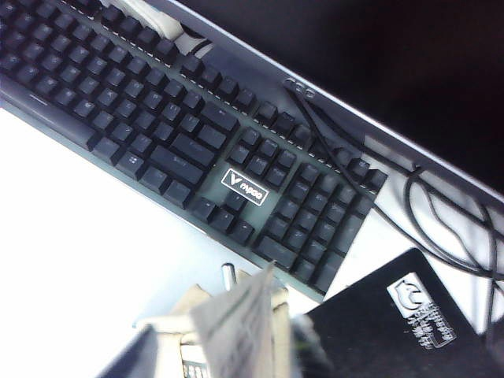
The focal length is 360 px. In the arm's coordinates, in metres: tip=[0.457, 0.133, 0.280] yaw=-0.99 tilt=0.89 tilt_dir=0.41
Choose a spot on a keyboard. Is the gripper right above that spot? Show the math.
Keyboard: at (153, 114)
Going straight down, the gripper lands at: (192, 312)
Offset right in the picture: about -0.049 m
Offset up in the picture: about 0.169 m
Picture right, in the arm's axes = (cos(yaw), sin(yaw)) = (cos(-0.99), sin(-0.99)) = (0.549, -0.836)
Picture up, in the arm's axes = (-sin(yaw), cos(yaw)) = (0.836, 0.549)
Move = offset right * picture right + offset up * picture up = -0.049 * (0.549, -0.836) + 0.169 * (0.836, 0.549) = (0.114, 0.134) m
Target = tip + move = (0.457, 0.133) + (0.114, 0.134) = (0.571, 0.267) m
Distance to move = sqrt(0.114^2 + 0.134^2) = 0.176 m
Lined up (within 0.02 m)? 0.176 >= 0.02, so no
